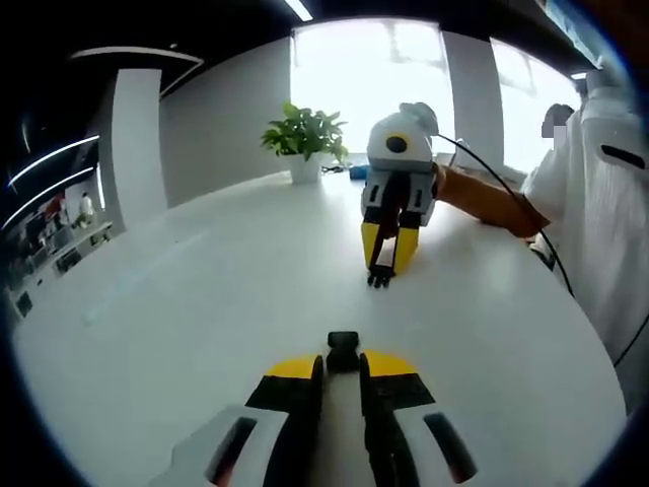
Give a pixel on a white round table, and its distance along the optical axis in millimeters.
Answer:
(184, 304), 177 millimeters

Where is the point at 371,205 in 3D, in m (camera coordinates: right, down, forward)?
(0.042, -0.056, 0.238)

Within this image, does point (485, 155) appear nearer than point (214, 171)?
Yes

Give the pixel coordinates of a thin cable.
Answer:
(492, 171)

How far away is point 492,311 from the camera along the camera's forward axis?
147 millimetres

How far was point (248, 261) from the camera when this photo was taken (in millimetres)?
256

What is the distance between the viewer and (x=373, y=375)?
0.259ft

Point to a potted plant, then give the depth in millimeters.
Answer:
[305, 142], 732 millimeters

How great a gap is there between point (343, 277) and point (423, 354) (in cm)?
11.3

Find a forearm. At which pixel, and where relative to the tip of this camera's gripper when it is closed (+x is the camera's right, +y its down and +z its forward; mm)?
[488, 198], offset (278, -152, 178)

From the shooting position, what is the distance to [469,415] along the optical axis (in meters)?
0.08

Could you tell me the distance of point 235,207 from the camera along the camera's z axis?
0.55 meters

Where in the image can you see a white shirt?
(603, 194)

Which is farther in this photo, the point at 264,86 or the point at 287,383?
the point at 264,86

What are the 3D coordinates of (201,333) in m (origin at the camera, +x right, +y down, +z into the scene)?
(-0.111, 0.065, 0.145)

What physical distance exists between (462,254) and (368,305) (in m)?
0.16

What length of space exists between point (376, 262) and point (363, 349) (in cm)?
12.1

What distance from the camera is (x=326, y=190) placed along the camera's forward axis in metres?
0.66

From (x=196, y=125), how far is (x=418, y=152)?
3180mm

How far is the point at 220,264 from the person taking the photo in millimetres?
252

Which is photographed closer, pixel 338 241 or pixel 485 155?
pixel 338 241

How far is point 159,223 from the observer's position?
51.3 centimetres
